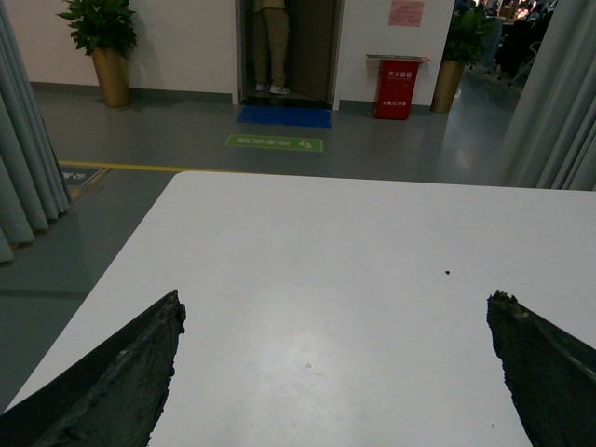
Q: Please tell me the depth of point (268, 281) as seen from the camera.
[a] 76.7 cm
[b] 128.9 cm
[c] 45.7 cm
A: [c] 45.7 cm
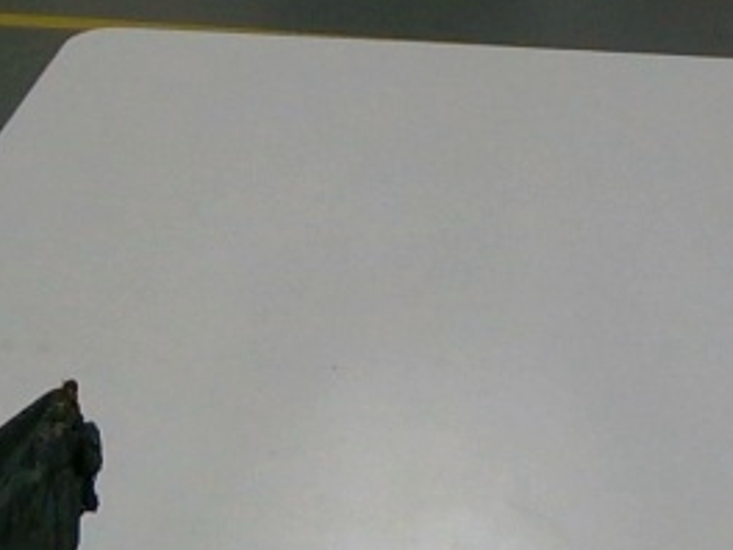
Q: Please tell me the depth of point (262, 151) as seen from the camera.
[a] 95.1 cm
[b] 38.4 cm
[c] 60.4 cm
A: [c] 60.4 cm
